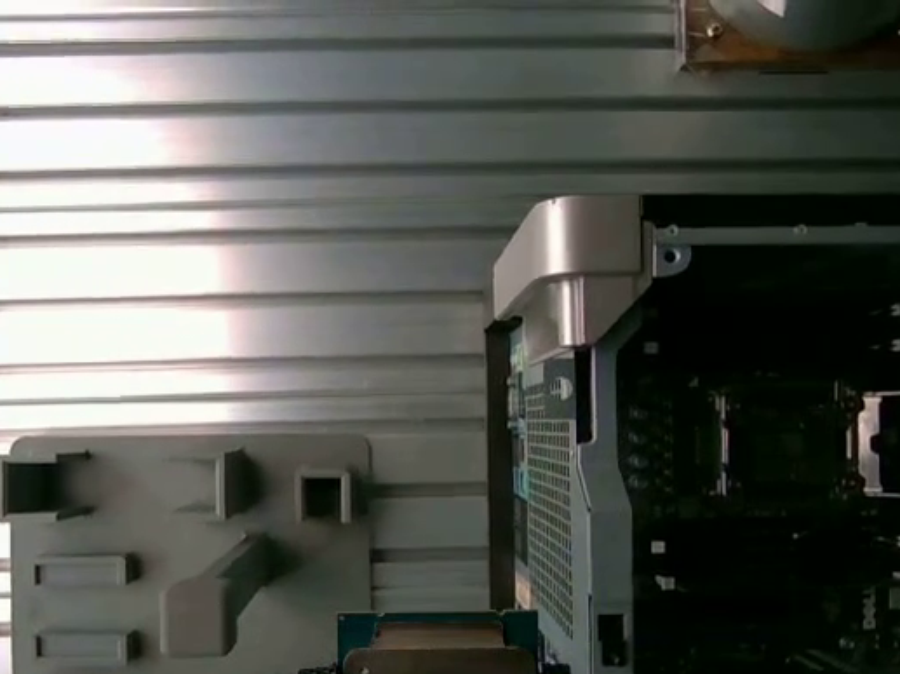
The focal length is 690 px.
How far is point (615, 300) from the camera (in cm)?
26.1
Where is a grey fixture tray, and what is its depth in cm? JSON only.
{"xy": [122, 525], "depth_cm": 41.8}
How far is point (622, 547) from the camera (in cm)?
25.8
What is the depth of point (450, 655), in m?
0.149
